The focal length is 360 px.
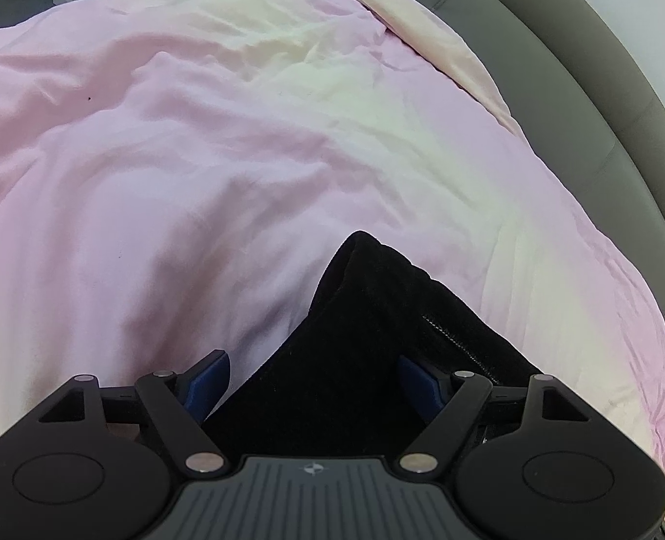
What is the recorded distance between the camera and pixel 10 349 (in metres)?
0.092

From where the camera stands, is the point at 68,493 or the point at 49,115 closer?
the point at 68,493

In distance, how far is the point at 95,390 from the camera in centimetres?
7.6

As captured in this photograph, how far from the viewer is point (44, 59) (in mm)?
130

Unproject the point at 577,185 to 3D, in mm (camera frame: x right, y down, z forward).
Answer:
(736, -250, 882)

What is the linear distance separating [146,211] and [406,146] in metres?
0.336

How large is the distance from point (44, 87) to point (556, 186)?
87.7cm

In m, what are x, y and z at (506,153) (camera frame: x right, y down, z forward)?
(0.336, -0.221, 0.611)

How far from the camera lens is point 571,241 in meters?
0.621

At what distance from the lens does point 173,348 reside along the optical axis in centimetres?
14.7

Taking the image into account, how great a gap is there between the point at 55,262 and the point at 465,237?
0.384m

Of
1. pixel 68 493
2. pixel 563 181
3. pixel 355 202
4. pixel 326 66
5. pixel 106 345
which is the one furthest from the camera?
pixel 563 181

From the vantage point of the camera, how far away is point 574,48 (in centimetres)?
75.8

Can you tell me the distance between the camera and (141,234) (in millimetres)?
140

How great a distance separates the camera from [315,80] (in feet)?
1.190

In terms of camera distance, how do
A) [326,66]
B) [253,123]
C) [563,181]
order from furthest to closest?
[563,181] > [326,66] > [253,123]

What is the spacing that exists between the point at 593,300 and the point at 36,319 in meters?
0.792

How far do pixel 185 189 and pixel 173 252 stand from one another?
1.43 inches

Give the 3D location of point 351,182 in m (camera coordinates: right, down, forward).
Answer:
(0.017, -0.075, 0.305)

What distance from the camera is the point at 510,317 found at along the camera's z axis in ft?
1.254

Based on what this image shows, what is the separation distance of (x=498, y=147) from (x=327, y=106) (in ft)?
1.349

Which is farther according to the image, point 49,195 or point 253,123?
point 253,123

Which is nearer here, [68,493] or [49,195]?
[68,493]
